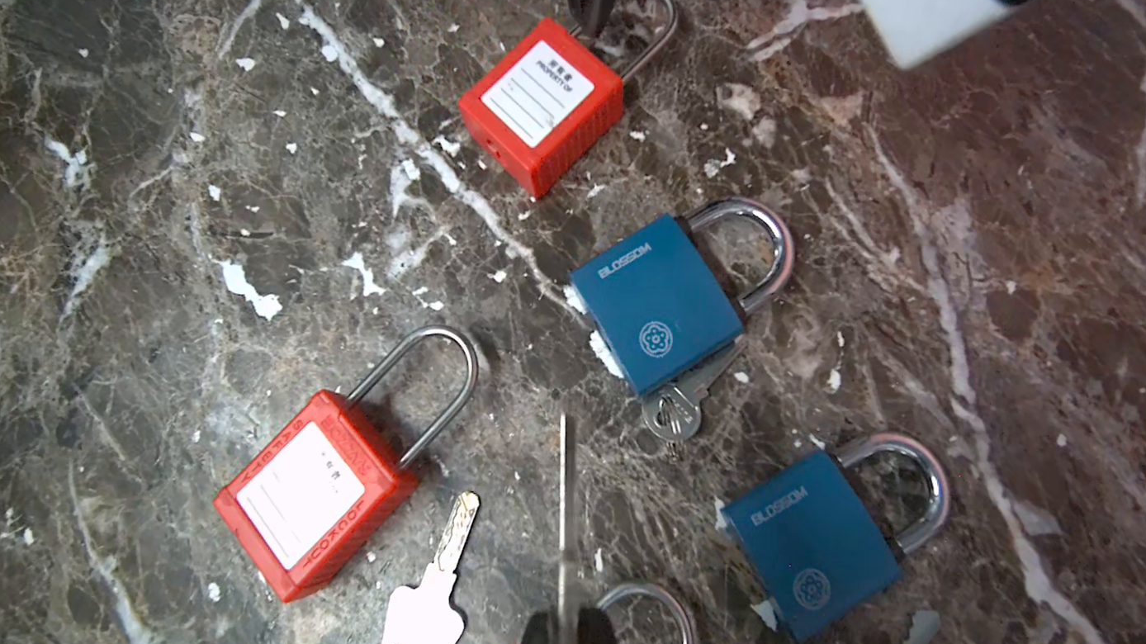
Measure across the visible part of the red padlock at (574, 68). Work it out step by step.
True size: about 4.2 cm
Endpoints: (535, 29), (621, 115)
Size in pixels = sqrt((621 - 535)^2 + (115 - 29)^2) = 122 px
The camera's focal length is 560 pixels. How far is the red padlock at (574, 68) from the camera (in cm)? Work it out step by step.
Depth = focal length * true size / size in pixels = 560 * 4.2 / 122 = 19.3 cm
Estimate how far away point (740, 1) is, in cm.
21.8
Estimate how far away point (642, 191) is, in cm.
20.2
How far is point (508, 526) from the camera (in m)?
0.178
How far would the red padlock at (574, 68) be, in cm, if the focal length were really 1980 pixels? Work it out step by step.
Depth = focal length * true size / size in pixels = 1980 * 4.2 / 122 = 68.2 cm
